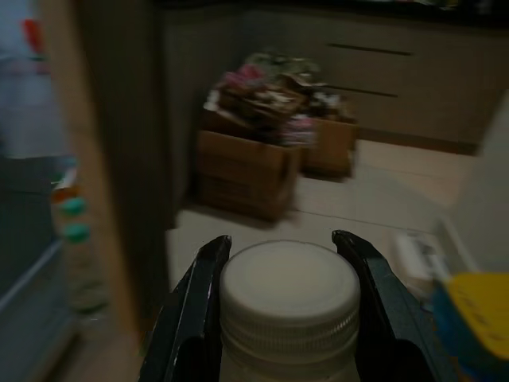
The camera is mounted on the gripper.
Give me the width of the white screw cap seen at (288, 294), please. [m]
0.031 m
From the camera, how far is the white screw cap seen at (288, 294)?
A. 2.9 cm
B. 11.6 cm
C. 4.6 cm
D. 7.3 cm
D
